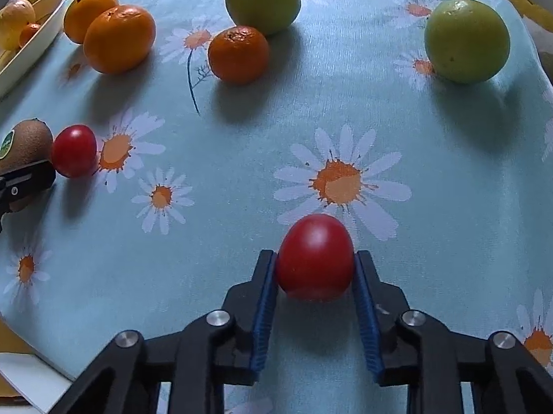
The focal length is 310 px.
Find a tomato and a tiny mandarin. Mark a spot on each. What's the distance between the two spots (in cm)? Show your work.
Tomato: at (315, 267), depth ≈ 10.4 cm
Tiny mandarin: at (238, 54), depth ≈ 15.3 cm
Gap in the image plane ≈ 10.8 cm
Depth gap = 15.3 - 10.4 = 4.9 cm
Distance = sqrt(gap in the image plane^2 + depth gap^2) = sqrt(10.8^2 + 4.9^2) = 11.9 cm
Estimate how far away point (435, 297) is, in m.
0.119
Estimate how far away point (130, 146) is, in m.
0.159
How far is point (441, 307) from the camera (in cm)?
11.7
